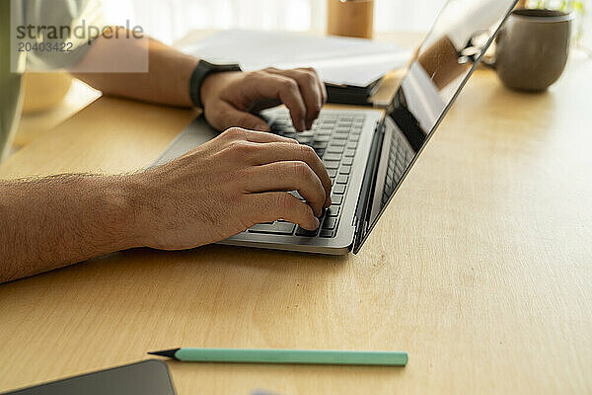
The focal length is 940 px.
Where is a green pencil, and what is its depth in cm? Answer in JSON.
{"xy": [286, 355], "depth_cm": 62.7}
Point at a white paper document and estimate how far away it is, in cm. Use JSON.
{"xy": [303, 53], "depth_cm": 114.8}
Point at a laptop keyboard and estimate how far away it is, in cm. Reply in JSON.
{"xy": [335, 162], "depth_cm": 85.3}
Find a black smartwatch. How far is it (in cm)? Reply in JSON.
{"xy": [201, 76], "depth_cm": 99.2}
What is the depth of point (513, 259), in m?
0.722
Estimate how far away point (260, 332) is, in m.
0.651
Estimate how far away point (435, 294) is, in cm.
68.5
